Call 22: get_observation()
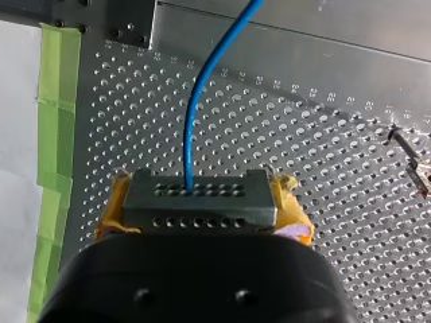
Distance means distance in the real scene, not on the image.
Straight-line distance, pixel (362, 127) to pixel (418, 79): 7.2 cm.
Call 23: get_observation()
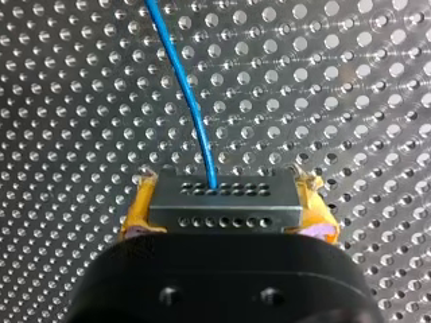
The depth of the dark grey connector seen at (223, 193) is 11.5 cm.
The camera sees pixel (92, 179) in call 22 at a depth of 56.6 cm.
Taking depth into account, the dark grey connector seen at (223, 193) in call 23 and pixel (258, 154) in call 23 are 19.1 cm apart.
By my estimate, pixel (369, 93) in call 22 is 45.6 cm from the camera.
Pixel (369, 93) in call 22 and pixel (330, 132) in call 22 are 5.9 cm apart.
